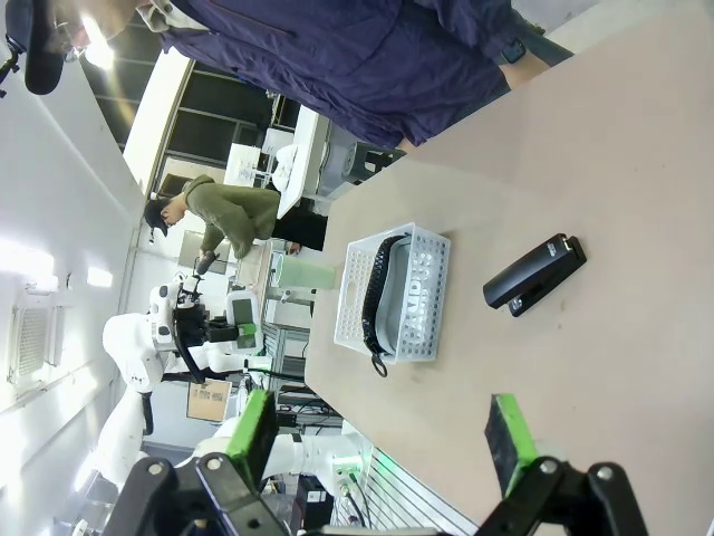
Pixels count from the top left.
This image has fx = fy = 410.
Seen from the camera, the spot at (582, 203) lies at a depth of 0.395 m.
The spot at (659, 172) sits 0.289 m from the camera.
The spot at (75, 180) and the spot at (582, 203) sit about 4.108 m from each other.
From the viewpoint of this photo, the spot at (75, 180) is 3.200 m away.
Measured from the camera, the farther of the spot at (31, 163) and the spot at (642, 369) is the spot at (31, 163).
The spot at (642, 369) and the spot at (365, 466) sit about 0.887 m from each other.
